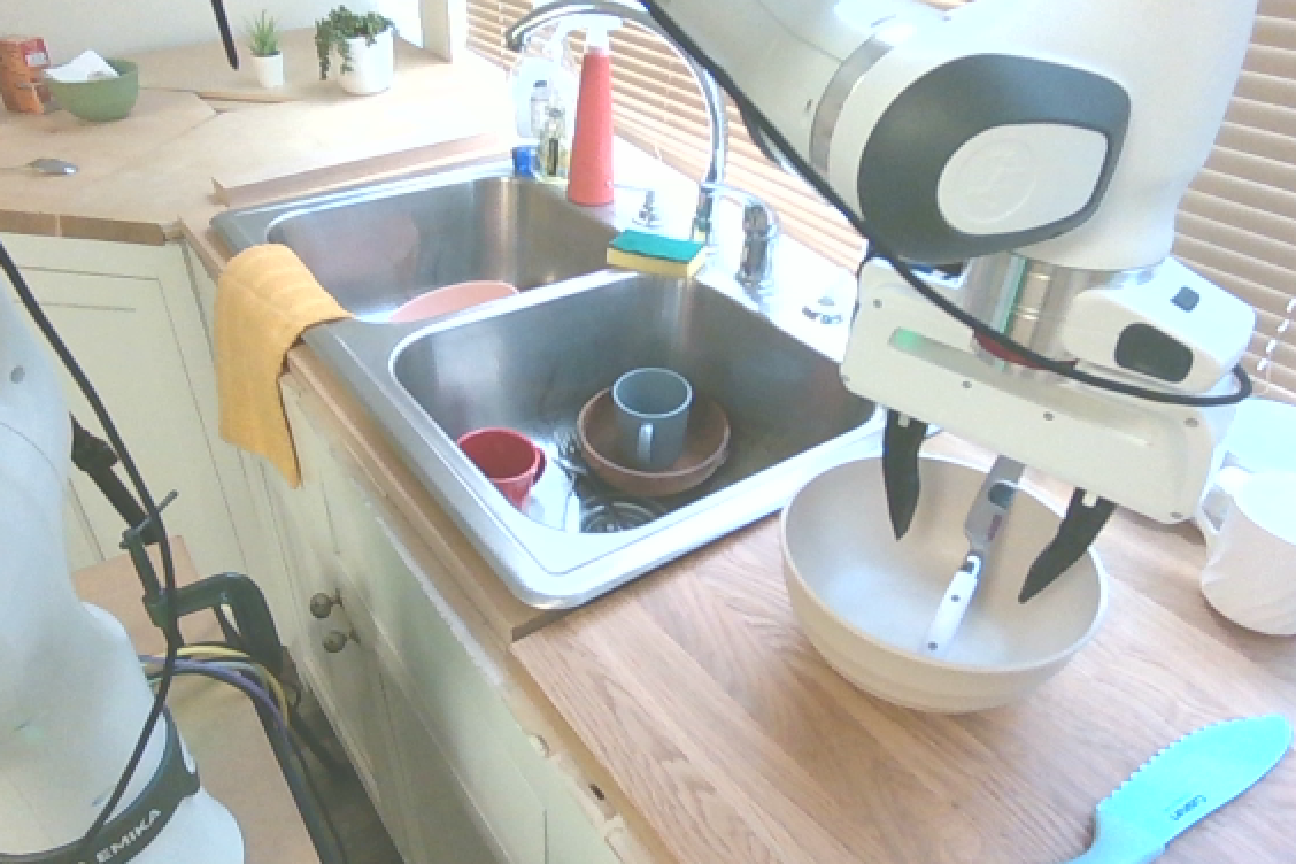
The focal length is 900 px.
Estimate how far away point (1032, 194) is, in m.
0.360
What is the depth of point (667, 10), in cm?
41.7
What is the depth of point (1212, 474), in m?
0.426
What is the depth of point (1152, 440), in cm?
44.1
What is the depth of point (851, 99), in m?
0.374
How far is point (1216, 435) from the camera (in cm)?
41.4
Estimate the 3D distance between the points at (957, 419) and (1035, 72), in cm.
21.6
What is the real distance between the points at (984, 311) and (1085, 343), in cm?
4.8
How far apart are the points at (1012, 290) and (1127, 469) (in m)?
0.114
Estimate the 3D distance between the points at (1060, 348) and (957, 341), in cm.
6.7
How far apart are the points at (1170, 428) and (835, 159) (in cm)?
21.4
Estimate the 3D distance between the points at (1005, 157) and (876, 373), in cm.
20.0
